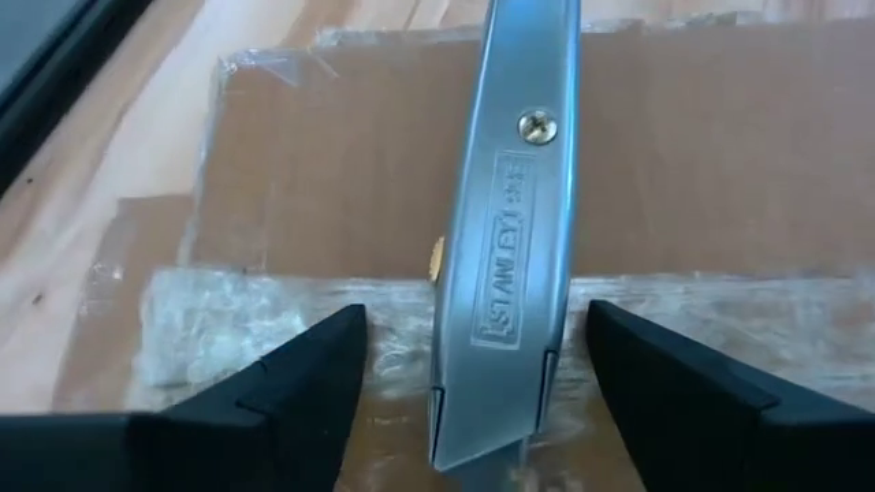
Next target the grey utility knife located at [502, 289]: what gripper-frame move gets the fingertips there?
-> 0.3cm right, then 1.4cm up, then 0.8cm back.
